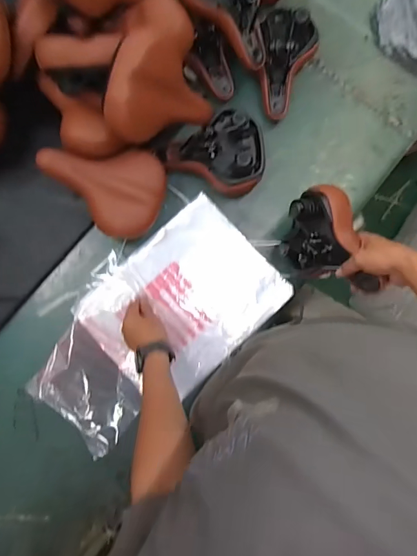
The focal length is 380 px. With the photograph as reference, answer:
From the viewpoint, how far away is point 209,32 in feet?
2.639

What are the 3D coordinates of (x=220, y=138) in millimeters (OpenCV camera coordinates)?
(26, -317, 848)

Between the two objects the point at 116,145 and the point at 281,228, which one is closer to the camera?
the point at 116,145

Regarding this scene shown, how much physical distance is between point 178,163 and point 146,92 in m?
0.231

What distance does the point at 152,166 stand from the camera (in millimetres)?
771

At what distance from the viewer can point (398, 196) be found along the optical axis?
1.584 m

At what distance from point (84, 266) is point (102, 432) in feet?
1.160

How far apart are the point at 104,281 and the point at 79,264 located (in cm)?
8.1

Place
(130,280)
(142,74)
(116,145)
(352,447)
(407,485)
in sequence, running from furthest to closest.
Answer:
(130,280) → (116,145) → (142,74) → (352,447) → (407,485)

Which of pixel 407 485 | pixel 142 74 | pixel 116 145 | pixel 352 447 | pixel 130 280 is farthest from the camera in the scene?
pixel 130 280

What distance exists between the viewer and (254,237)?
0.845m

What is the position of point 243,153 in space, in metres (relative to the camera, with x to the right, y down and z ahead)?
(0.071, -0.258, 0.772)

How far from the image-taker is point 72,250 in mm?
832

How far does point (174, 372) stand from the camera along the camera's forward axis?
31.93 inches

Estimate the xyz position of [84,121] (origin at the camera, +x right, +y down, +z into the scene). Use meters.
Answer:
(-0.245, -0.311, 0.731)

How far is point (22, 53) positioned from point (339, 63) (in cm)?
71.3

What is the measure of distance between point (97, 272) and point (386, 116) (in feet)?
2.480

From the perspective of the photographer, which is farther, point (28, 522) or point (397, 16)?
point (397, 16)

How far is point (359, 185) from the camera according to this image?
0.870 m

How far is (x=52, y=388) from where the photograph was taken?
75.6 centimetres

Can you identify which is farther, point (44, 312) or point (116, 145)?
point (44, 312)

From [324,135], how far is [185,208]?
379 millimetres

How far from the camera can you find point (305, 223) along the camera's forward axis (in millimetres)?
744
